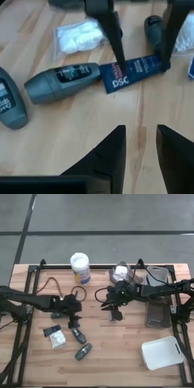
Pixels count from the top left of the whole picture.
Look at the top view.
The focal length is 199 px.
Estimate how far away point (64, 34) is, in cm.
35.8
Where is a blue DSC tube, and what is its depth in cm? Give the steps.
Position in the image: (130, 72)
Edge pixels: (129, 60), (133, 83)
Span in the image = sqrt((133 - 129)^2 + (83 - 60)^2) = 23 px
True span: about 3.6 cm
Depth = focal length * true span / span in the image = 199 * 3.6 / 23 = 31.1 cm
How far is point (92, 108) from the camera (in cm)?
28.1
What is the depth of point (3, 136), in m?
0.266
